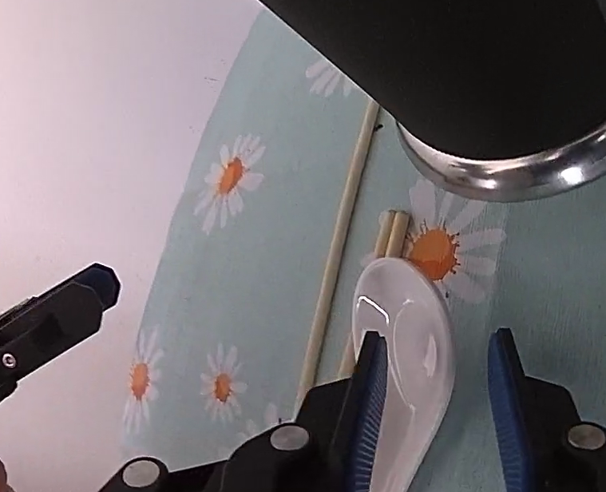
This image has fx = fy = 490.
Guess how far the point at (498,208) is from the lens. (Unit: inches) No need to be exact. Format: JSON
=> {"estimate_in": 6}
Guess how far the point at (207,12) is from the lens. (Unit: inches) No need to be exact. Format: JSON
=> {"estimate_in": 57}
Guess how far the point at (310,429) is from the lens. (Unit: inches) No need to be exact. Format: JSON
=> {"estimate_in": 3}
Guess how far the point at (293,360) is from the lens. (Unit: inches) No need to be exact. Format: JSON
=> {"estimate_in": 7}
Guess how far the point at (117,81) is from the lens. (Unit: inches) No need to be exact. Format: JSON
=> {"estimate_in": 51}
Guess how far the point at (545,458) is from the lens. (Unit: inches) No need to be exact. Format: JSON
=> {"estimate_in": 3}
